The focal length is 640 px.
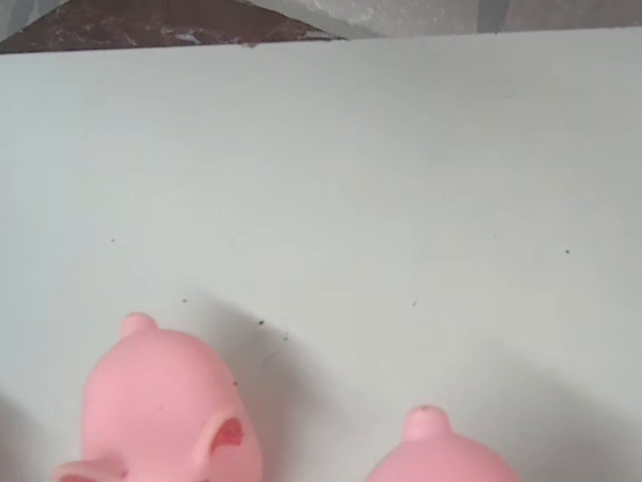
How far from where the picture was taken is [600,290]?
6.11 inches

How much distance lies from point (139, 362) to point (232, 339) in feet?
0.111

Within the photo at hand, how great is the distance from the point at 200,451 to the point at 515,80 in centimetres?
15.6

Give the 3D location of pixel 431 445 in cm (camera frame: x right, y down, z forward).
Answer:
(1.6, 2.8, 9.1)

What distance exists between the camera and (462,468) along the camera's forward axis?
0.285 feet

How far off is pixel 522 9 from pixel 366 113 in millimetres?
307

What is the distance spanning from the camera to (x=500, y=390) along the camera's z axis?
0.468 feet

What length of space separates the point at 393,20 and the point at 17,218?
41.3 centimetres

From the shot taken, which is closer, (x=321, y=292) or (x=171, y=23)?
(x=321, y=292)

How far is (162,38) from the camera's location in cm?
57.7

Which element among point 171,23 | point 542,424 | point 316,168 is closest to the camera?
point 542,424

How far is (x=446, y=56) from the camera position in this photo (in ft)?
0.749

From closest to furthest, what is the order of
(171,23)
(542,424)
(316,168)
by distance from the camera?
(542,424), (316,168), (171,23)

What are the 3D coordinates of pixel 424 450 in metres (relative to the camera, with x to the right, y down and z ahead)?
(0.015, 0.029, 0.091)

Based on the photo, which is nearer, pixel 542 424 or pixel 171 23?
pixel 542 424

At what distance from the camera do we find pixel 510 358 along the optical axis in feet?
0.484

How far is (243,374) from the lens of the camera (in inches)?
6.25

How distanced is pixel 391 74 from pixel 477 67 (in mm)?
30

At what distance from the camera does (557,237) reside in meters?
0.169

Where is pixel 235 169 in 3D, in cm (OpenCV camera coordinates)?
(-2.4, -1.9, 20.6)

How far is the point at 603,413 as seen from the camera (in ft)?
0.439
